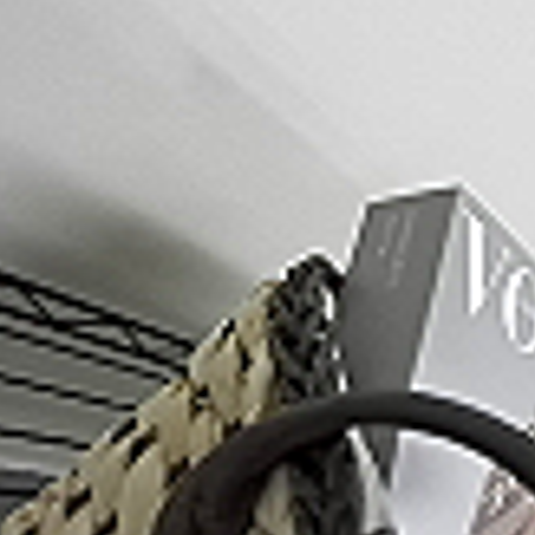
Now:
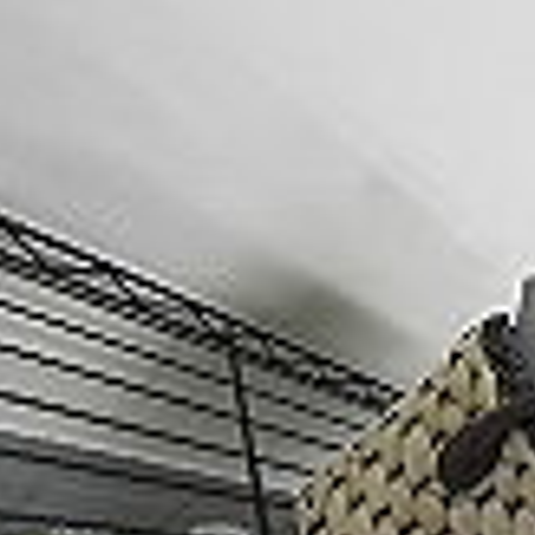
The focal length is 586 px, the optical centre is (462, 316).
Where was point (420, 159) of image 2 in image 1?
[269, 47]
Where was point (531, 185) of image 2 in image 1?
[426, 102]
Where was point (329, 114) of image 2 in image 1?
out of view
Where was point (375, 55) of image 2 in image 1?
out of view
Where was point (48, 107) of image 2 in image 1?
out of view
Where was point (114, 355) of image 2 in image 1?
out of view
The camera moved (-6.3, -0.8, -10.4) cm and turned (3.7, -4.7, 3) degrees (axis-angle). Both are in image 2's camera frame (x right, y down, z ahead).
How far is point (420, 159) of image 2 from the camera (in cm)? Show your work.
Match in image 1: (269, 47)
Lens distortion: small
Corrected for the turn = (269, 47) rotated by (-3.7, 4.7, -3) degrees = (313, 106)
Parallax in x = 313 - 420 = -107 px
Pixels from centre = 313 - 462 = -149 px
Depth = (focal length × move right - pixels from centre × move ahead) / parallax = (586 × (-6.3) - (-149) × (-10.4)) / (-107) = (-3691.8 - 1549.6) / (-107) = -5241.4 / (-107) = 49.0 cm
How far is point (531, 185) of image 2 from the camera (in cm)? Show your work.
Match in image 1: (426, 102)
Lens distortion: small
Corrected for the turn = (426, 102) rotated by (-3.7, 4.7, -3) degrees = (464, 145)
Parallax in x = 464 - 531 = -67 px
Pixels from centre = 464 - 462 = 2 px
Depth = (focal length × move right - pixels from centre × move ahead) / parallax = (586 × (-6.3) - 2 × (-10.4)) / (-67) = (-3691.8 - (-20.8)) / (-67) = -3671 / (-67) = 54.8 cm
